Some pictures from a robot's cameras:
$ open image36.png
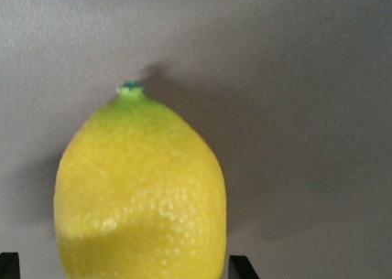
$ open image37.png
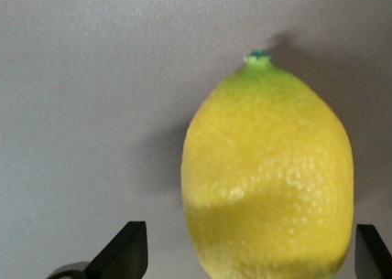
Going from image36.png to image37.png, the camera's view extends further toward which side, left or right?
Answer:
left
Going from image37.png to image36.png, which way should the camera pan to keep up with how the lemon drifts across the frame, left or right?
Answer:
left
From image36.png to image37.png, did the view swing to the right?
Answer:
no
